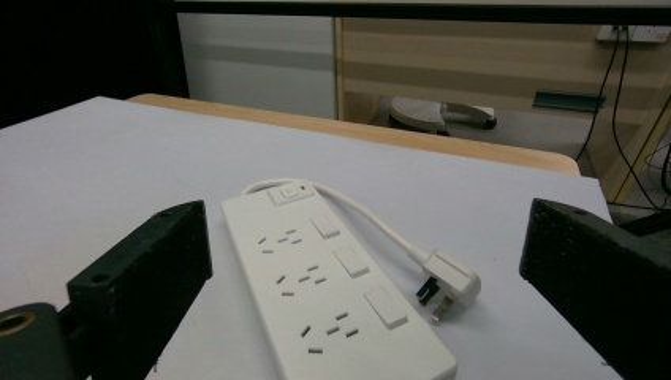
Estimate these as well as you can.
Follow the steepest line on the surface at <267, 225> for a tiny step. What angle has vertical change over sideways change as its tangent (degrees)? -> 1
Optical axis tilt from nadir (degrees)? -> 57
